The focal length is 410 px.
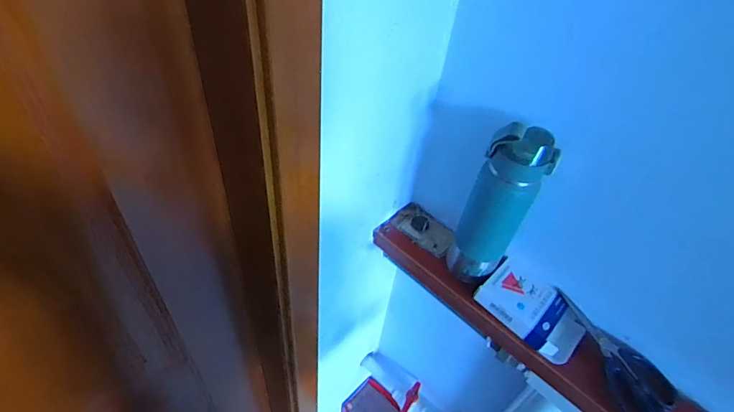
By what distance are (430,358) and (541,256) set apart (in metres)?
0.59

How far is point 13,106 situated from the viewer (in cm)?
32.2

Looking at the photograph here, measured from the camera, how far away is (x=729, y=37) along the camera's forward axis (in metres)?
0.26

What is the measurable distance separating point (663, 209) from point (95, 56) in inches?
22.48

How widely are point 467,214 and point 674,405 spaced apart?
14.67 inches

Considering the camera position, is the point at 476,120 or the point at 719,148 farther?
the point at 476,120

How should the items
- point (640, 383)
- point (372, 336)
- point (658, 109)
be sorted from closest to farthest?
point (658, 109) → point (640, 383) → point (372, 336)

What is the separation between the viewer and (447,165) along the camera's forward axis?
2.165 feet

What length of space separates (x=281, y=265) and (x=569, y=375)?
42.1cm

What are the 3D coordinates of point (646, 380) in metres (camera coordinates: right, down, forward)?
(0.385, 0.240, 0.561)

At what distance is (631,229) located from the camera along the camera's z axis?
0.49m

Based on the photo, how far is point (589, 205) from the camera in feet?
1.68

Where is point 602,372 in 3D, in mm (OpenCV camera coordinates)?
(323, 229, 559)

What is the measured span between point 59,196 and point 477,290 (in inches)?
21.04

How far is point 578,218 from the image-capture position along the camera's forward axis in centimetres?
54.0

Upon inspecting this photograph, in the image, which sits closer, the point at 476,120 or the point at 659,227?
the point at 659,227

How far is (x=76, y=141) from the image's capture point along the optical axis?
0.37 metres

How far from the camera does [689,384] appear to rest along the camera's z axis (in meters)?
0.55

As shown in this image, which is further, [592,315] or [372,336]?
[372,336]

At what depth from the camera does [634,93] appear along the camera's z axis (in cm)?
37.6

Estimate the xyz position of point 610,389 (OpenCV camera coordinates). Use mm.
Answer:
(327, 247, 548)

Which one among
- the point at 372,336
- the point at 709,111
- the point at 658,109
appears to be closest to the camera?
the point at 709,111

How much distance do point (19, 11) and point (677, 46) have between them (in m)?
0.49
